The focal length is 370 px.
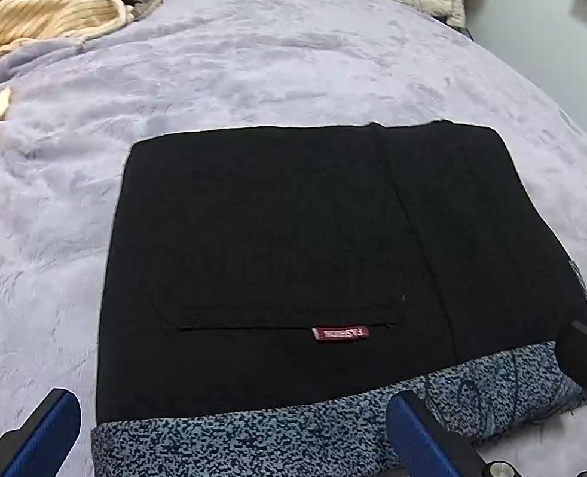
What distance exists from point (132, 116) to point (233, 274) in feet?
0.94

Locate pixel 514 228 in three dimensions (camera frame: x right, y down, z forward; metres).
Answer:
(0.126, -0.010, 0.183)

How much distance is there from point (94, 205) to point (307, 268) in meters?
0.18

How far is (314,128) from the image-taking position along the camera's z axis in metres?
0.23

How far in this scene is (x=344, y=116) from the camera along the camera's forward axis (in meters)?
0.35

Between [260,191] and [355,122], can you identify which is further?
[355,122]

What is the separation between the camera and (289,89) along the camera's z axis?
15.42 inches

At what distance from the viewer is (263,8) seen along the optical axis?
730 mm

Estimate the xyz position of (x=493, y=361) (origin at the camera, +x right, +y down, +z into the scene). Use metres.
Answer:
(0.091, 0.050, 0.140)

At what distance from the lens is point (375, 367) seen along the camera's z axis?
5.16 inches

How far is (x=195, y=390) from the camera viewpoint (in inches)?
4.46

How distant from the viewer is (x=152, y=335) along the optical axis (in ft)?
0.41

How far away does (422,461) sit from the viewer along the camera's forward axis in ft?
0.27

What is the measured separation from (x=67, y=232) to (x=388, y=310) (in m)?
0.22

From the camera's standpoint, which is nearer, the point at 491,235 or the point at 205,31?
the point at 491,235

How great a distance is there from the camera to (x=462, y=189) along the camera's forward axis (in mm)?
198

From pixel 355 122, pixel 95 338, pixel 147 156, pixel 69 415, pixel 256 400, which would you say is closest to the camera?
pixel 69 415

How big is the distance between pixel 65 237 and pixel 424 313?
23.0cm

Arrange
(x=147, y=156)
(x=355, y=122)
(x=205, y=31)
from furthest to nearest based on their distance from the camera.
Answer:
(x=205, y=31)
(x=355, y=122)
(x=147, y=156)

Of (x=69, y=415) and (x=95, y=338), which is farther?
(x=95, y=338)

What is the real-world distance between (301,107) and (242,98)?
6.3cm

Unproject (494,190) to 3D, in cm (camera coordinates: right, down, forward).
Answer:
(12.3, -3.2, 20.0)

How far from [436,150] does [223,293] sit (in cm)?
16.1
